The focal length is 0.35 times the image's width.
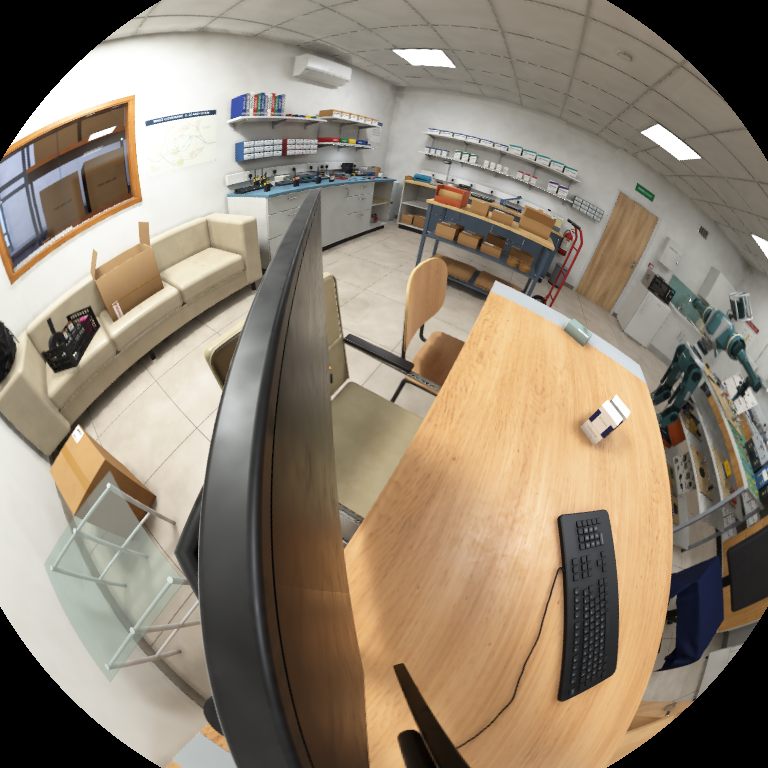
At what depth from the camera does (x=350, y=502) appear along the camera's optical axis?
0.71 metres

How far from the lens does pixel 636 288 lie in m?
2.76

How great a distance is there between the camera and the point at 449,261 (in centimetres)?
274.0

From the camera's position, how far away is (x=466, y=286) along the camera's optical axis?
2748 millimetres

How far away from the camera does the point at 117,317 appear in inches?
44.79

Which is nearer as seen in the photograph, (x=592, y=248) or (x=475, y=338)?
(x=475, y=338)

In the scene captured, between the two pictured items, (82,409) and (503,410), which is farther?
(82,409)

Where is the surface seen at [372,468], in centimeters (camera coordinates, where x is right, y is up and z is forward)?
(-3.5, -25.9, 79.2)

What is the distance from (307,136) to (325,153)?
0.44m

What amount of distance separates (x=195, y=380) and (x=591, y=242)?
17.284 feet

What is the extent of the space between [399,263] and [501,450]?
2.79 meters

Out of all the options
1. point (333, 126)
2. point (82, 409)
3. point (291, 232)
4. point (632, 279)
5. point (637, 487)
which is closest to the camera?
point (291, 232)

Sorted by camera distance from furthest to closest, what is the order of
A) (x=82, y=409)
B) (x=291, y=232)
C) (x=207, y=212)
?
(x=207, y=212) → (x=82, y=409) → (x=291, y=232)

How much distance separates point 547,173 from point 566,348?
3884 millimetres

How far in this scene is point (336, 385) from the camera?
0.96 metres

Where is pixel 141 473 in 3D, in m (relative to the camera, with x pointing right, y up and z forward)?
(-1.334, -0.492, 0.983)

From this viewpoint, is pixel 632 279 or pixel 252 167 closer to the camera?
pixel 252 167

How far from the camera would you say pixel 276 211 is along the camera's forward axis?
6.259ft

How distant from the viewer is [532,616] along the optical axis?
0.33m

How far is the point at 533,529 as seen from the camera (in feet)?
1.50

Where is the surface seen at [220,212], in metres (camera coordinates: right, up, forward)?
(-1.641, 1.721, 1.943)

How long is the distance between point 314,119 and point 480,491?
3.55 metres

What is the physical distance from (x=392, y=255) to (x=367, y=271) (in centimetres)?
63.0
